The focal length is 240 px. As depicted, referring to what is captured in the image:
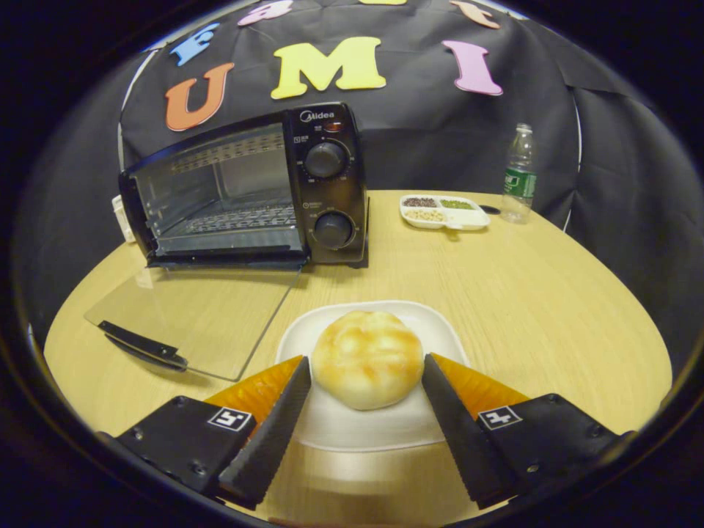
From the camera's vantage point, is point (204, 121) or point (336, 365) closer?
point (336, 365)

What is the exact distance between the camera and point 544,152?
520 mm

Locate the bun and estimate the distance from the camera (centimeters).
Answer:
[367, 358], 12.5 centimeters

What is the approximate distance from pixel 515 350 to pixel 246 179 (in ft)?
1.66

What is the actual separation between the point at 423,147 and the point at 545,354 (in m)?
0.67

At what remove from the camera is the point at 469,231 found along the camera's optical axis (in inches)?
14.60

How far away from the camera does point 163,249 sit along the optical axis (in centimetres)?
27.2

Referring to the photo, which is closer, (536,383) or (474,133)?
(536,383)

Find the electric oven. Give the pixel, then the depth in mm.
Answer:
(245, 194), 422 mm

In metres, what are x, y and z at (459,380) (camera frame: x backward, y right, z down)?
(-0.102, 0.057, 0.071)

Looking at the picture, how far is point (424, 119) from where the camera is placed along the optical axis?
548mm

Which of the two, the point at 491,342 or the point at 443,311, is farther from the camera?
the point at 443,311

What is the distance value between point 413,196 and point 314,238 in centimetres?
31.8

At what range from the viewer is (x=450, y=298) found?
0.23 meters

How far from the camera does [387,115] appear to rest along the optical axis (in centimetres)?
55.3

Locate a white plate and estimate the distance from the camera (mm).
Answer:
(369, 430), 113 mm

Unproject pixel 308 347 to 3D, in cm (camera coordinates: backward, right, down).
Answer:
(-18.5, -3.8, 8.0)

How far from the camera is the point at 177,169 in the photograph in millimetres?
225

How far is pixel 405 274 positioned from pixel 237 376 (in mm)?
219

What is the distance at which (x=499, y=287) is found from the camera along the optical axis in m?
0.24
